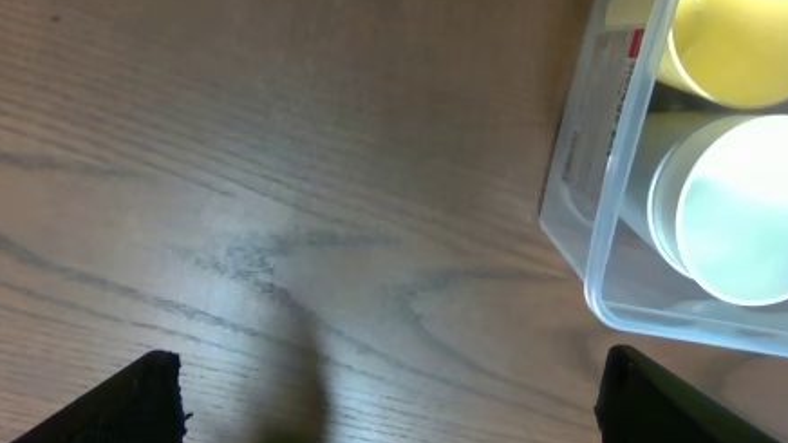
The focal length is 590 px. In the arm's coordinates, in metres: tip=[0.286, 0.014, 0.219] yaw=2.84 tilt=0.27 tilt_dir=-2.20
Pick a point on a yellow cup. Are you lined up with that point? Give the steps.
Yellow cup: at (765, 9)
Going straight down, the gripper lands at: (339, 149)
Offset right in the image ≈ 0.195 m
Offset up in the image ≈ 0.073 m
Image right, in the arm's axes = (cos(yaw), sin(yaw)) = (cos(2.84), sin(2.84)) = (-0.955, 0.297)
Image up, in the arm's axes = (-sin(yaw), cos(yaw)) = (-0.297, -0.955)
Move = offset right × image right + offset up × image up = 0.195 × (-0.955, 0.297) + 0.073 × (-0.297, -0.955) = (-0.208, -0.012) m
Target = tip + move = (0.286, 0.014) + (-0.208, -0.012) = (0.078, 0.002) m
Length of the move = √((-0.208)² + (-0.012)²) = 0.208 m
Lined up (within 0.02 m)? 0.208 ≥ 0.02, so no
